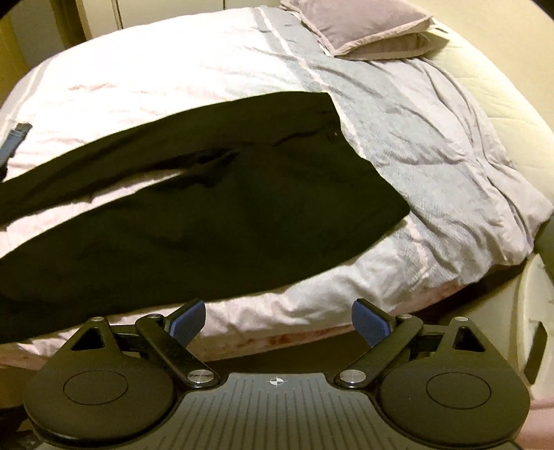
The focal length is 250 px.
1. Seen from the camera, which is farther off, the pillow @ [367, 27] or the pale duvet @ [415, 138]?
The pillow.
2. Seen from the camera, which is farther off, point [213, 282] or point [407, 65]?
Point [407, 65].
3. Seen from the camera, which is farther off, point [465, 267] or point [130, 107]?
Point [130, 107].
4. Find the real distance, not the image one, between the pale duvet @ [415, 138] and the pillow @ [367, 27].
Approximately 49.7 cm.
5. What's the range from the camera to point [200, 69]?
Approximately 64.3 cm.
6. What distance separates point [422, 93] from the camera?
Approximately 64.7 cm.
